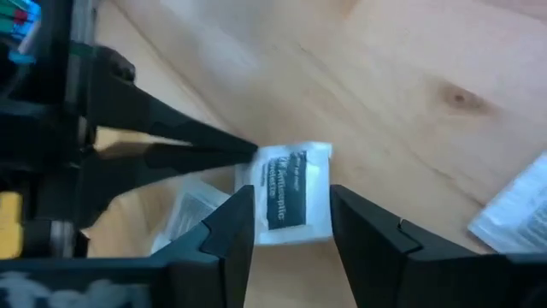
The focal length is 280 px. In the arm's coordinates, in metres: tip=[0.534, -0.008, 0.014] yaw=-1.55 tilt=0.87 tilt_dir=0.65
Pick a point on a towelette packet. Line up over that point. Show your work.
Towelette packet: at (289, 192)
Spot straight below the gripper: (309, 203)
Error right in the image ~ -0.008 m
Error up in the image ~ 0.004 m
Image right, in the arm's axes = (cos(yaw), sin(yaw)) = (cos(-1.55), sin(-1.55)) = (0.021, -1.000)
Image up, in the arm's axes = (-sin(yaw), cos(yaw)) = (1.000, 0.021)
Move = error right * image right + error up * image up = -0.008 * (0.021, -1.000) + 0.004 * (1.000, 0.021) = (0.004, 0.008) m
New position = tip + move = (0.534, -0.008) + (0.004, 0.008) = (0.538, 0.000) m
Distance to move = sqrt(0.004**2 + 0.008**2) = 0.009 m
Lined up before the move (within 0.02 m)? 0.009 < 0.02, so yes
